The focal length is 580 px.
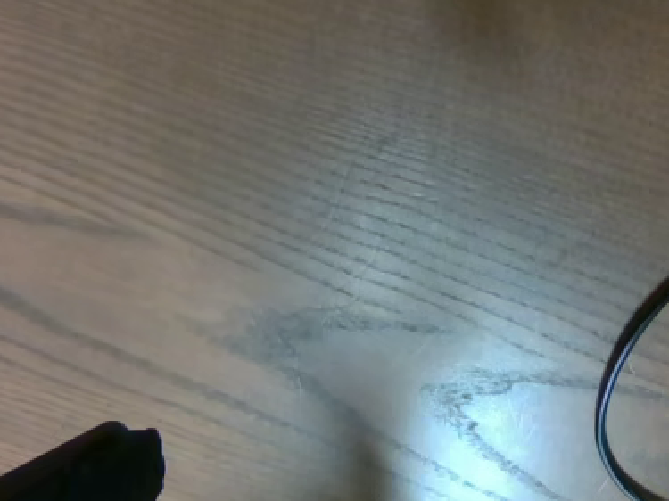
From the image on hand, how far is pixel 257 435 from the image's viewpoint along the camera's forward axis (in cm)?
30.3

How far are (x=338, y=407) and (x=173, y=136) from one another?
0.145 m

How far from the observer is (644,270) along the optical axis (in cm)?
22.0

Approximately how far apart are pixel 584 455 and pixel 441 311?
0.318 ft

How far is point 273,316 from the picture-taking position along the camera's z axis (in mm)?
278

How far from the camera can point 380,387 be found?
273 millimetres

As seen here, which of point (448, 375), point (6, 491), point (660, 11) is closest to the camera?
point (6, 491)

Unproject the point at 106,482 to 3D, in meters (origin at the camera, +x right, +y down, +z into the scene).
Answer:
(-0.030, 0.031, 0.083)

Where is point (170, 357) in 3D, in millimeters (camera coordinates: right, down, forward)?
(-79, 53, 302)

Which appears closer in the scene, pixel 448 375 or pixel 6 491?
pixel 6 491

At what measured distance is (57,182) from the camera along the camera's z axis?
28.7 cm

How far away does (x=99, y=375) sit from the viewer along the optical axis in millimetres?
318

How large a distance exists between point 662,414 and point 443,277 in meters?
0.116

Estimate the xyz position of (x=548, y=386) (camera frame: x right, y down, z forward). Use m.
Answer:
(0.096, 0.061, 0.248)

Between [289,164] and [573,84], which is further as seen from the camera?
[289,164]

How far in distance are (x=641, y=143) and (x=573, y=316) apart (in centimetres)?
7.7

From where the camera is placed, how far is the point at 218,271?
27.8cm

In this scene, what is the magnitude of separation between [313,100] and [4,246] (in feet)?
0.575

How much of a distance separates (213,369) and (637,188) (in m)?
0.213

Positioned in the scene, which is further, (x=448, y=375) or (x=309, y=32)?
(x=448, y=375)

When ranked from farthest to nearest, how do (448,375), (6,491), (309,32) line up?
(448,375)
(309,32)
(6,491)

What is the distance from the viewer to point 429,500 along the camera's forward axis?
0.939 ft

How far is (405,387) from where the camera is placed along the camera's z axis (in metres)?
0.269
